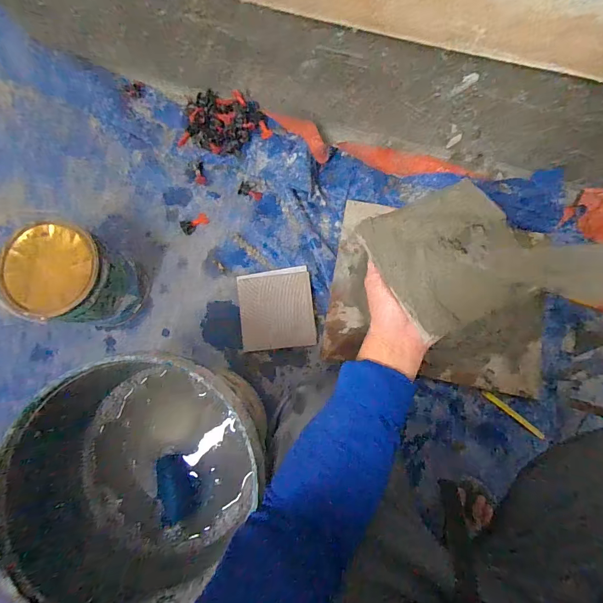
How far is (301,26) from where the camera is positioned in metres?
0.576

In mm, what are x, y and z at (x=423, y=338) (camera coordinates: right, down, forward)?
(121, 36, 360)

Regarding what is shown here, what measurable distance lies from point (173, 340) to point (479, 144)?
727mm

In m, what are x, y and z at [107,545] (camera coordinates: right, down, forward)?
(-0.282, 0.354, 0.525)

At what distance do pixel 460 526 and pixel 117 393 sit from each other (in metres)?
0.644

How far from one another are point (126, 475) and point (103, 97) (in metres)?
0.814

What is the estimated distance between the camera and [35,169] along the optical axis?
802 millimetres

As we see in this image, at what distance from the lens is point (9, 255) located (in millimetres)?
574

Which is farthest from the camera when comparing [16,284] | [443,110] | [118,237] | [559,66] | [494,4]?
[118,237]

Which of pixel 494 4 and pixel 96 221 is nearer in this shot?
pixel 494 4

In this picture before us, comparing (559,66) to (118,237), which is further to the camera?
(118,237)

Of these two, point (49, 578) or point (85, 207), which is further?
point (85, 207)

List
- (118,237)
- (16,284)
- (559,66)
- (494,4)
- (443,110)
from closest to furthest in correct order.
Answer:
(494,4) < (559,66) < (16,284) < (443,110) < (118,237)

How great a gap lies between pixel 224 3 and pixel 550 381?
0.892 m

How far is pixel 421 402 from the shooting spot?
0.700 metres

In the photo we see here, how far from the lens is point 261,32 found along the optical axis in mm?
608

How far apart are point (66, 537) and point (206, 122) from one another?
78.0 centimetres

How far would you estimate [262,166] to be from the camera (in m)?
0.781

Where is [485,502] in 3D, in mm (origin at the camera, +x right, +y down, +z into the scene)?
(341, 373, 670)

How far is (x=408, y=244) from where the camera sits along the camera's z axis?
0.363 m

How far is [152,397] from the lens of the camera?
0.590m

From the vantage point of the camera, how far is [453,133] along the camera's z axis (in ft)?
2.321

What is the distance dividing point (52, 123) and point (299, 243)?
2.112 feet
